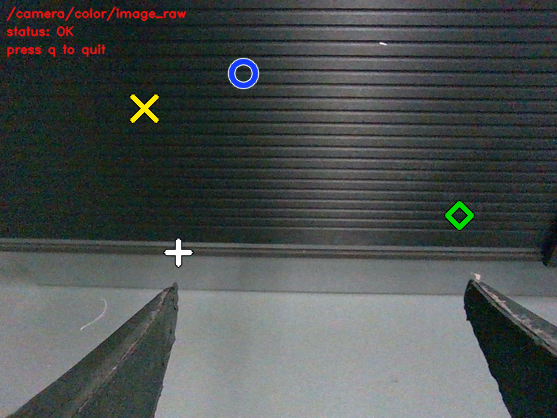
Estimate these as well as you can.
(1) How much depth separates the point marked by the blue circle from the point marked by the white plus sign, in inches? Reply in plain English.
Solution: by 6.9 in
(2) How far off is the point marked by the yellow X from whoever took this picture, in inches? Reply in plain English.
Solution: The depth is 24.1 in.
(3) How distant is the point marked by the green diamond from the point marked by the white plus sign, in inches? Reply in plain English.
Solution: Best guess: 23.4 in.
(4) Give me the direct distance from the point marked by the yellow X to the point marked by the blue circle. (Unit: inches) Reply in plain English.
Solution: About 7.4 in.
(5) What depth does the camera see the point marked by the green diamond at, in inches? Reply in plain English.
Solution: It's about 27.7 in away.
